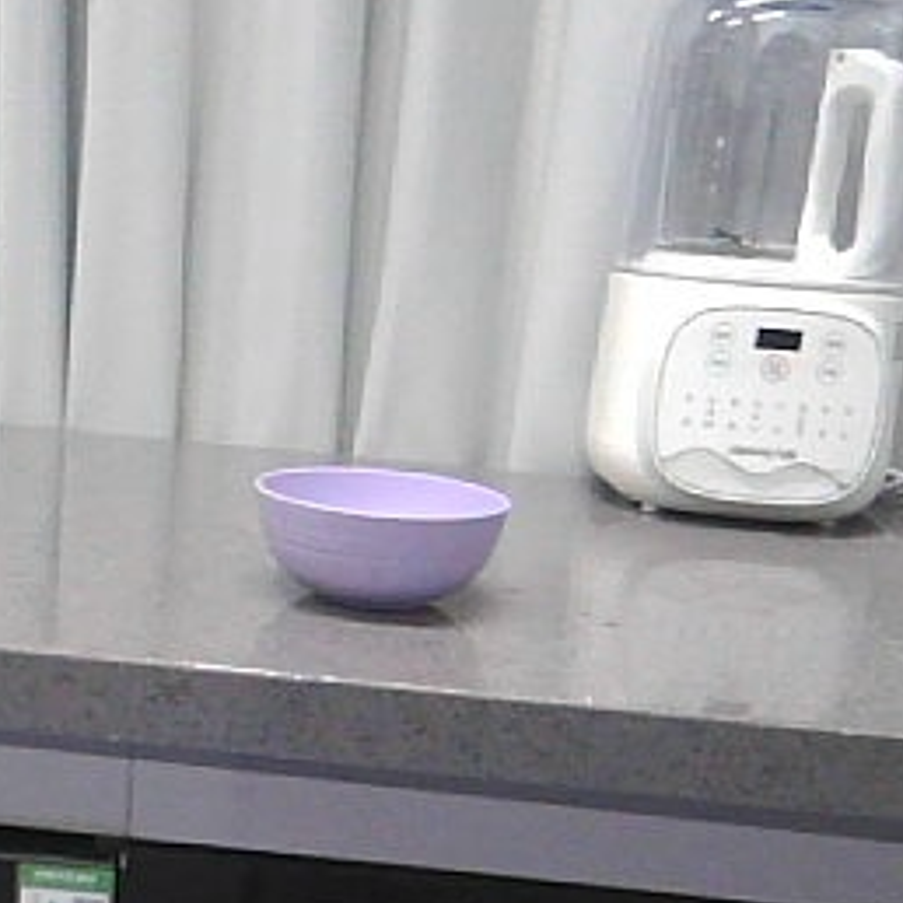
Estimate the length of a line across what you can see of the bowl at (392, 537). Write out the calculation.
Actual size ≈ 11.5 cm
Edge pixels: (267, 537), (498, 537)
Size in pixels = 498 - 267 = 231 px
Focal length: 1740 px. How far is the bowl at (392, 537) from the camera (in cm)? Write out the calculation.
Distance from the camera = focal length × actual size / size in pixels = 1740 × 11.5 / 231 = 86.6 cm
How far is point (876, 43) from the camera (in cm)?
116.8
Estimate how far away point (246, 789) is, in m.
0.785
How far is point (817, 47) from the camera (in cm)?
118.3
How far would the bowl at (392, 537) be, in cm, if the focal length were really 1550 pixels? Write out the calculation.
Distance from the camera = focal length × actual size / size in pixels = 1550 × 11.5 / 231 = 77.2 cm
